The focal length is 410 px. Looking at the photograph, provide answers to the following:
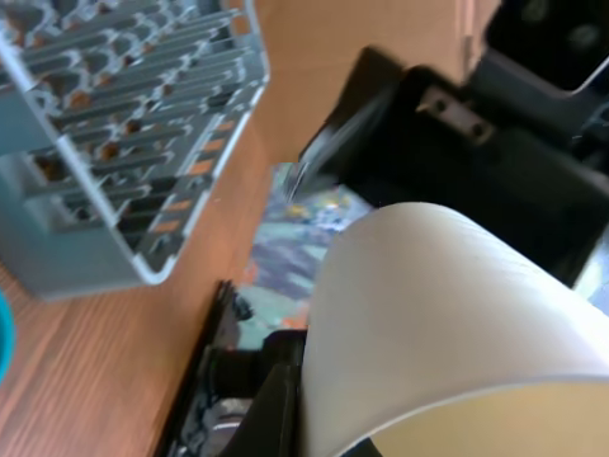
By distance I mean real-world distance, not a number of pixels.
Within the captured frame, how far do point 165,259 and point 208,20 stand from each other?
0.352 metres

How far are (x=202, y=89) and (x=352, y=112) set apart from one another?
41.6 cm

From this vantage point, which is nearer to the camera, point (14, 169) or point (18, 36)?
point (14, 169)

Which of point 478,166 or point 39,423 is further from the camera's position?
point 39,423

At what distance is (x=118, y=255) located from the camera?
288 mm

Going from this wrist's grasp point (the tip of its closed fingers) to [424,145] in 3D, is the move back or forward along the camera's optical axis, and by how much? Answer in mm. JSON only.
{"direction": "forward", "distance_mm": 97}

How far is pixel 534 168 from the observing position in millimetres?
169

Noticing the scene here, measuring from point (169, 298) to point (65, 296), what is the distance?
189 mm

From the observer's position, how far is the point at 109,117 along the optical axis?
39.6 cm

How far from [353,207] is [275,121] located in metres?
0.276

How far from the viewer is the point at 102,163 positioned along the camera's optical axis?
0.406 m

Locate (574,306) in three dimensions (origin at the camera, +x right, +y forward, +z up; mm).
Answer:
(49, 75, -14)

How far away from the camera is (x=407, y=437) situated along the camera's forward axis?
11.6 cm

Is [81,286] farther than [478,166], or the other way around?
[81,286]

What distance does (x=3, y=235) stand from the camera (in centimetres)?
28.3

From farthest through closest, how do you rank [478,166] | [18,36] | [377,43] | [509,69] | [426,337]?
[377,43], [18,36], [478,166], [509,69], [426,337]

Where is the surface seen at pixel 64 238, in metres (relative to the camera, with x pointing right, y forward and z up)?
(-0.166, 0.280, -0.007)

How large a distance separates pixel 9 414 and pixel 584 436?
13.93 inches

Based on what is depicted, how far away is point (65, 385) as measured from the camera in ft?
1.128

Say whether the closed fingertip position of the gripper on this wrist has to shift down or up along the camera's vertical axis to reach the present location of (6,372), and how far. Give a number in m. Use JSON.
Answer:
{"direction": "down", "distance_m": 0.072}

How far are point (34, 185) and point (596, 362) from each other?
299 mm

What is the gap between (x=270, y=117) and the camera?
85.1cm

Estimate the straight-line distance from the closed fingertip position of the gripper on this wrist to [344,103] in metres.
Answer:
0.101

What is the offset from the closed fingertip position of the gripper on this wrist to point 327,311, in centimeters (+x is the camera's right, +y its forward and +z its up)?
(0.8, 0.1, 1.5)

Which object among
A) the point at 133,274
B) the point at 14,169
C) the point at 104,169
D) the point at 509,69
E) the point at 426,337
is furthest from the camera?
the point at 104,169

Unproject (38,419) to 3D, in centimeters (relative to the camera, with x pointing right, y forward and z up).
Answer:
(-20.8, 31.6, -14.9)

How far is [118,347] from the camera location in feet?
1.351
